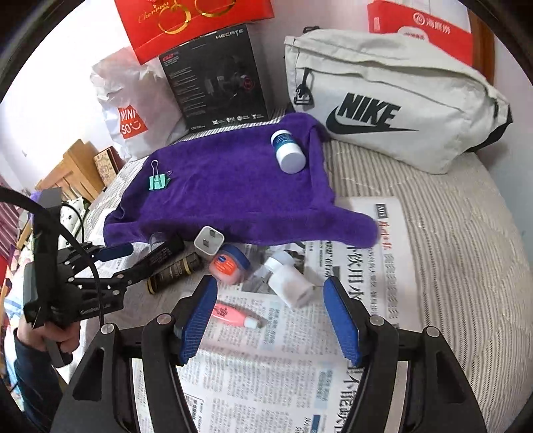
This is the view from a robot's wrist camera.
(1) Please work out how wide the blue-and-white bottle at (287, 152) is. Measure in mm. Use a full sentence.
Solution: Edge to edge, the blue-and-white bottle at (287, 152) spans 36 mm.
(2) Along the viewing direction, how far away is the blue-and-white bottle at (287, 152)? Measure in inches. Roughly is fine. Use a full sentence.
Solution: From the lens, the blue-and-white bottle at (287, 152) is about 10 in away.
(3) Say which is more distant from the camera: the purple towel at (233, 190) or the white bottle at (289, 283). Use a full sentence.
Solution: For the purple towel at (233, 190) versus the white bottle at (289, 283), the deeper object is the purple towel.
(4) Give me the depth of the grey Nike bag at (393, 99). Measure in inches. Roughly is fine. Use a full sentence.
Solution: The grey Nike bag at (393, 99) is at a depth of 8 in.
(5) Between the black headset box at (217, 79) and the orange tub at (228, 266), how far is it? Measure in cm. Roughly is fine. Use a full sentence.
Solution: Going straight from the orange tub at (228, 266) to the black headset box at (217, 79) covers 38 cm.
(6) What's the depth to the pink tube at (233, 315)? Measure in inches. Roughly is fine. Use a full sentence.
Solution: The pink tube at (233, 315) lies at roughly 7 in from the camera.
